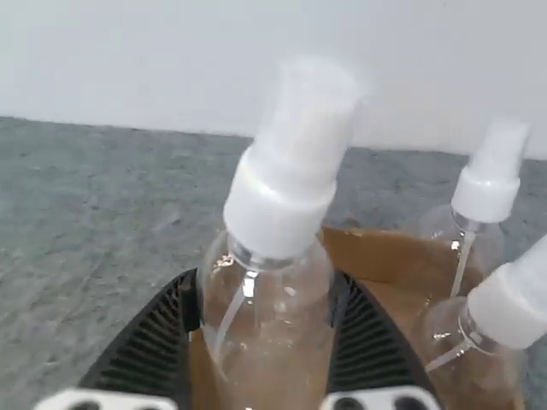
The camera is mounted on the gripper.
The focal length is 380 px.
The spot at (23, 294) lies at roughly 26 centimetres from the camera.
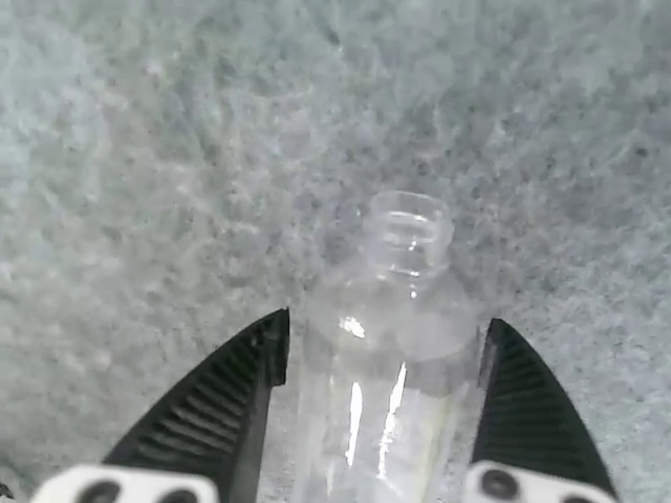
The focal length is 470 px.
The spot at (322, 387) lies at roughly 14 centimetres from the camera.
